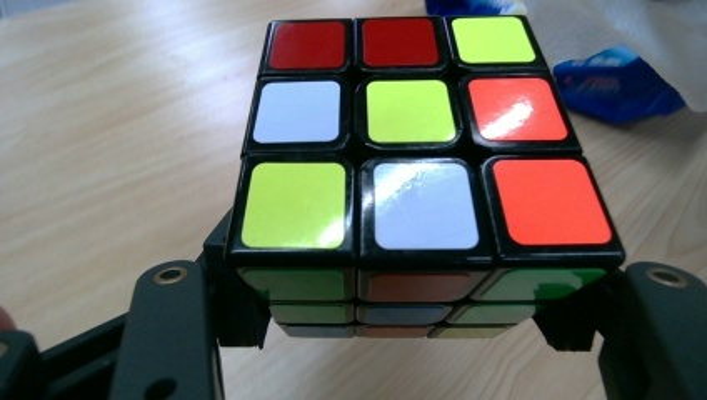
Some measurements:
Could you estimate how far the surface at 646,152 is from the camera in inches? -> 8.8
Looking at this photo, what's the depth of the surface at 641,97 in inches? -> 8.8
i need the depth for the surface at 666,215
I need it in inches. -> 7.7
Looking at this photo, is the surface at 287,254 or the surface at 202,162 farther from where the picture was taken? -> surface at 202,162
